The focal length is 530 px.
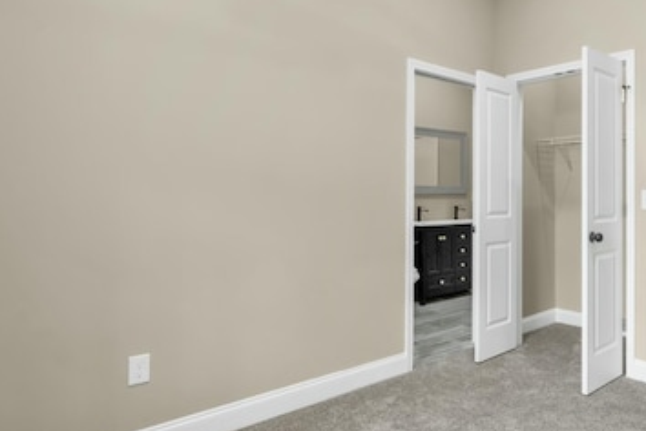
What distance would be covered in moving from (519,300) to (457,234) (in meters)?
1.89

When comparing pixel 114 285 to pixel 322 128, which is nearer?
pixel 114 285

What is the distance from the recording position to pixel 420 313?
521 centimetres

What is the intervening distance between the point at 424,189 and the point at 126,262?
3.96 meters

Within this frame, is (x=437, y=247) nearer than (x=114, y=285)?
No

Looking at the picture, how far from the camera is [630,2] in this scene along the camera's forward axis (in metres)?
3.08

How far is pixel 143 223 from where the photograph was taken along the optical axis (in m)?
2.53

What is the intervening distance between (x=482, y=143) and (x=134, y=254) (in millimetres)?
2293

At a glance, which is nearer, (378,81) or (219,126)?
(219,126)

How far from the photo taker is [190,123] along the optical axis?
2.62 m

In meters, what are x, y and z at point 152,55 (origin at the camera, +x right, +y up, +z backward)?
(-0.74, 0.72, -2.52)

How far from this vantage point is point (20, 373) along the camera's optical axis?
230 centimetres

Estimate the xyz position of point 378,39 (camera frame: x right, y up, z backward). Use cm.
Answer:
(36, 110, -327)

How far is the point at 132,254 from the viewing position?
251cm

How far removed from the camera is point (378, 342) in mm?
3387

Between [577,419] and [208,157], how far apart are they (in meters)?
2.28

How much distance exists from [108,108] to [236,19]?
0.77 metres

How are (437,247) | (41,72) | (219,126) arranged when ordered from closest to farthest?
(41,72), (219,126), (437,247)

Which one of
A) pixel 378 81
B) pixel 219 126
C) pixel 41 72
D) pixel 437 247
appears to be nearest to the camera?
pixel 41 72

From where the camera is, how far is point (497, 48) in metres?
4.02

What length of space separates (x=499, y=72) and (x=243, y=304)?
265 cm

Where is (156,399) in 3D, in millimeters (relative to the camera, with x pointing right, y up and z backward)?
(-717, -815, -2600)

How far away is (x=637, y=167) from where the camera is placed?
3.10 m
